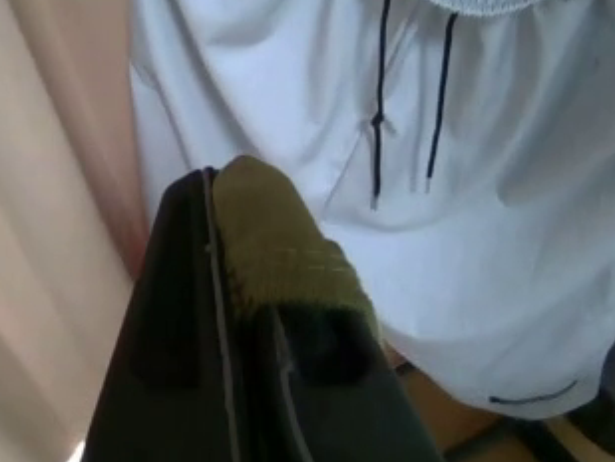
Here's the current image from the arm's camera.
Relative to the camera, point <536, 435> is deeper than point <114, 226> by 16.7in.
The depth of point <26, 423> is 36.1in.
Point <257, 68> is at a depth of 21.0in.
